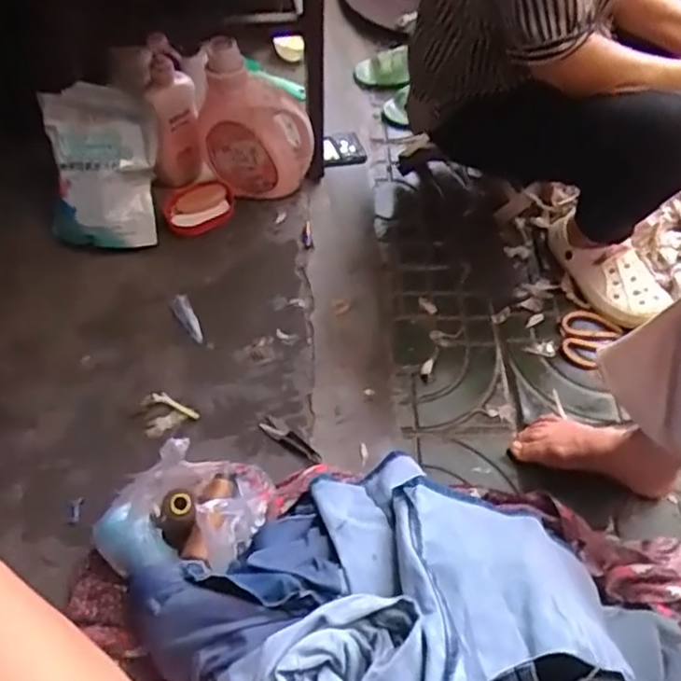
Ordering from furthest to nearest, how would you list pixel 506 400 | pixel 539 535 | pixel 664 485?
pixel 506 400
pixel 664 485
pixel 539 535

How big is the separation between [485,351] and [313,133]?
458 mm

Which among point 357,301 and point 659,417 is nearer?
point 659,417

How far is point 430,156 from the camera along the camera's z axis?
1292 millimetres

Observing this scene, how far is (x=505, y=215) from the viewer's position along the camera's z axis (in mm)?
1221

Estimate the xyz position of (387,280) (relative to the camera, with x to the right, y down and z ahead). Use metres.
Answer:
(0.079, -0.100, 1.112)

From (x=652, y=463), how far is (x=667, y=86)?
488 mm

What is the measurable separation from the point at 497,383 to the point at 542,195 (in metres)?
0.384

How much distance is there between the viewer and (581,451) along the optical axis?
3.007 ft

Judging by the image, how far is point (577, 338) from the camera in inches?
42.39

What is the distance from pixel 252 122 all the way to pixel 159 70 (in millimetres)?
166

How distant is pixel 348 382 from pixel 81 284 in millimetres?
462

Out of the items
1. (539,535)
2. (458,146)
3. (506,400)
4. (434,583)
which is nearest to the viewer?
(434,583)

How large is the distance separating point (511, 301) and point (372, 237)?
0.856ft

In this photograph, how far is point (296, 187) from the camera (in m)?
1.198

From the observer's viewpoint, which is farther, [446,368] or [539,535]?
[446,368]

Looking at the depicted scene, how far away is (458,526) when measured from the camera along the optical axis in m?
0.710

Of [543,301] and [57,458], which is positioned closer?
[57,458]

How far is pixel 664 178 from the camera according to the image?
2.913 feet

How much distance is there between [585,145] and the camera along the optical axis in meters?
1.013

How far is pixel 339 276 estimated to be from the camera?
1.076m

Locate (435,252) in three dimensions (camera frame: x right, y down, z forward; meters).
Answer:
(0.168, -0.157, 1.184)

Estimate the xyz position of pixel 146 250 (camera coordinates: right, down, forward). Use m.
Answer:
(-0.320, -0.149, 1.102)
